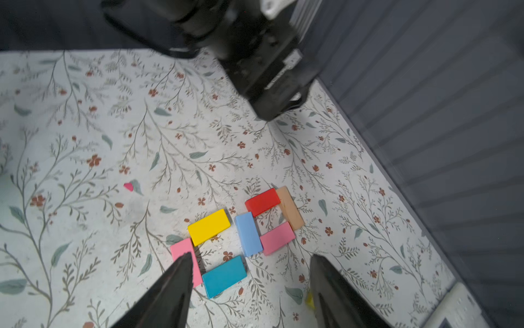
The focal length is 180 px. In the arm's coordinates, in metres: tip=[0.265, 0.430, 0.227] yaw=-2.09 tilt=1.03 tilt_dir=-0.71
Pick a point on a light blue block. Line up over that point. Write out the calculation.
Light blue block: at (226, 275)
Going straight down, the gripper lands at: (210, 273)
Gap right in the picture ~ 0.023 m
Gap up in the picture ~ -0.002 m
Picture right, in the arm's axes = (cos(yaw), sin(yaw)) = (cos(-2.09), sin(-2.09)) = (-0.496, -0.868)
Picture up, in the arm's axes = (-sin(yaw), cos(yaw)) = (0.868, -0.496)
Move = gap right * picture right + gap up * picture up = 0.023 * (-0.496, -0.868) + (-0.002) * (0.868, -0.496) = (-0.013, -0.019) m
New position = tip + move = (0.265, 0.430) + (-0.013, -0.019) = (0.252, 0.411) m
Length of the move = sqrt((-0.013)**2 + (-0.019)**2) = 0.023 m
Lined up to begin with (within 0.02 m)? 0.023 >= 0.02, so no
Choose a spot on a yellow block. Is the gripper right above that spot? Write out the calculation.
Yellow block: at (208, 227)
Going straight down, the gripper lands at: (210, 273)
Gap right in the picture ~ -0.011 m
Gap up in the picture ~ 0.058 m
Picture right, in the arm's axes = (cos(yaw), sin(yaw)) = (cos(-2.09), sin(-2.09)) = (-0.496, -0.868)
Picture up, in the arm's axes = (-sin(yaw), cos(yaw)) = (0.868, -0.496)
Move = gap right * picture right + gap up * picture up = -0.011 * (-0.496, -0.868) + 0.058 * (0.868, -0.496) = (0.056, -0.019) m
New position = tip + move = (0.265, 0.430) + (0.056, -0.019) = (0.321, 0.411) m
Length of the move = sqrt(0.056**2 + (-0.019)**2) = 0.059 m
Lined up (within 0.02 m)? 0.059 >= 0.02, so no
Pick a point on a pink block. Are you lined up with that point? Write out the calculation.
Pink block: at (275, 239)
Going straight down, the gripper lands at: (210, 273)
Gap right in the picture ~ 0.101 m
Gap up in the picture ~ 0.047 m
Picture right, in the arm's axes = (cos(yaw), sin(yaw)) = (cos(-2.09), sin(-2.09)) = (-0.496, -0.868)
Picture up, in the arm's axes = (-sin(yaw), cos(yaw)) = (0.868, -0.496)
Move = gap right * picture right + gap up * picture up = 0.101 * (-0.496, -0.868) + 0.047 * (0.868, -0.496) = (-0.009, -0.111) m
New position = tip + move = (0.265, 0.430) + (-0.009, -0.111) = (0.256, 0.319) m
Length of the move = sqrt((-0.009)**2 + (-0.111)**2) = 0.111 m
Lined up (within 0.02 m)? 0.111 >= 0.02, so no
